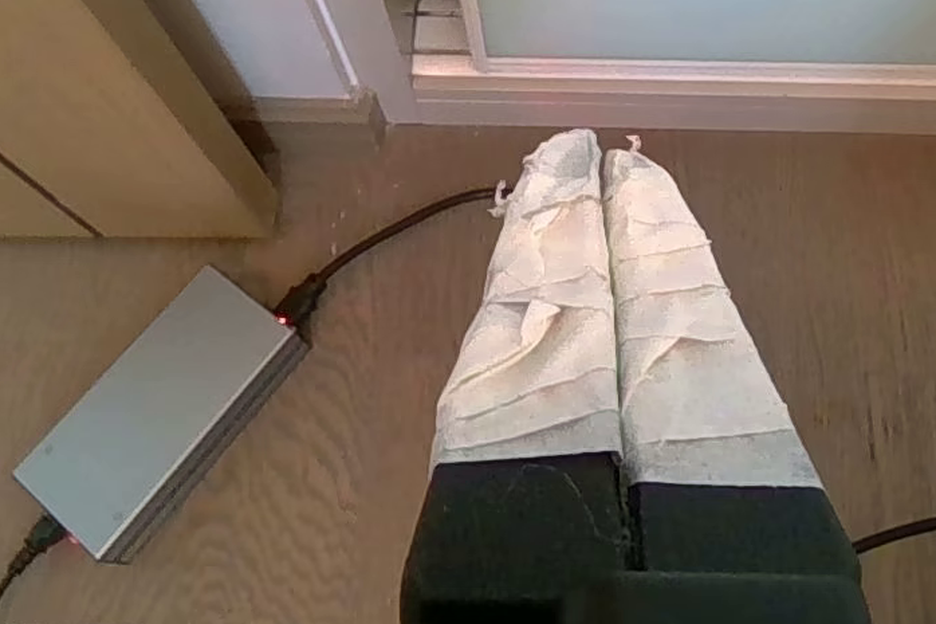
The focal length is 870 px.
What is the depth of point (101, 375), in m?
0.738
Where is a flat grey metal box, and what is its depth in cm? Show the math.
Pixel: (165, 411)
Edges: (61, 525), (265, 306)
Apparent size = sqrt((265 - 61)^2 + (525 - 306)^2) = 299 px
Actual size ≈ 21.5 cm
Distance = focal length * actual size / apparent size = 870 * 21.5 / 299 = 62.6 cm
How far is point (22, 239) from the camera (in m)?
0.797
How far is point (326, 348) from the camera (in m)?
0.736
